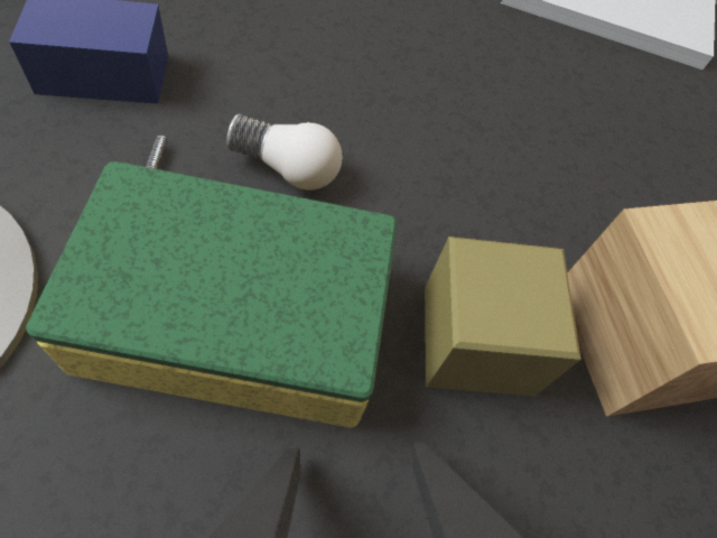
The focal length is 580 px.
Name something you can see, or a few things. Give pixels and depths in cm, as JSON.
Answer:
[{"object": "sponge", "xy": [221, 295], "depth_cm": 15.5}, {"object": "cube", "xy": [499, 318], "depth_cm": 15.8}, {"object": "block", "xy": [650, 307], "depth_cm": 16.0}, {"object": "bulb", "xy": [289, 149], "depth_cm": 19.9}]

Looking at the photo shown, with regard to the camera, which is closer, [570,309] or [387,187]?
[570,309]

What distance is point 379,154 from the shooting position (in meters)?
0.229

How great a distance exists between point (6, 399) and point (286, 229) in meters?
0.094

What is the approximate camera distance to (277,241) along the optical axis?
0.544 feet

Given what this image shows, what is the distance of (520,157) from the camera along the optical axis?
23.8 cm

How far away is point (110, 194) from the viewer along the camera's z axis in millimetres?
167

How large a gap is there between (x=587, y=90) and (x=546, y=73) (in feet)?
0.066

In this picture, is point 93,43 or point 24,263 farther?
point 93,43

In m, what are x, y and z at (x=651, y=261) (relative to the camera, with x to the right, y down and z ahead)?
(0.081, -0.002, 0.159)

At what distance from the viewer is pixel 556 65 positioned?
10.62 inches

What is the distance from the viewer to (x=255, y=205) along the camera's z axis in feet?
0.561

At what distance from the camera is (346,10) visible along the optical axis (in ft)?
0.890

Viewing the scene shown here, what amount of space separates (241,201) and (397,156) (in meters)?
0.081

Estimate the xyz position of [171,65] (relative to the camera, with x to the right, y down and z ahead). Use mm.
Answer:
(-78, -85, 240)

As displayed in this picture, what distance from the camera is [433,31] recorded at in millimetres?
271

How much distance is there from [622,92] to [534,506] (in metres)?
0.192

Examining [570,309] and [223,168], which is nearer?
[570,309]
